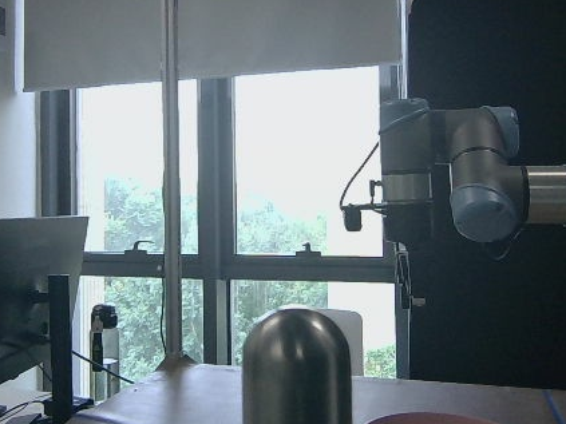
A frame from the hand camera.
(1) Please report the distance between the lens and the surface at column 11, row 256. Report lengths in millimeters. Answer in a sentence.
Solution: The surface at column 11, row 256 has a depth from the camera of 1151 mm.
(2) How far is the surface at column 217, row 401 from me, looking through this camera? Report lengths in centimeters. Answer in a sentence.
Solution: The camera sees the surface at column 217, row 401 at a depth of 117.9 cm.
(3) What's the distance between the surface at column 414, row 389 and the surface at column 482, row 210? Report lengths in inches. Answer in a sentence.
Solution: A string stretched from the surface at column 414, row 389 to the surface at column 482, row 210 would measure 23.4 in.
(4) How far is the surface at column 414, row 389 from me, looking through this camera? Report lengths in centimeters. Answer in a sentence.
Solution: The distance between the lens and the surface at column 414, row 389 is 125.6 cm.
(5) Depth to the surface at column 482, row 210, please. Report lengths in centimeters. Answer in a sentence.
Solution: From the viewpoint of this photo, the surface at column 482, row 210 is 77.6 cm away.
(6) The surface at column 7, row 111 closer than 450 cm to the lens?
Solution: Yes
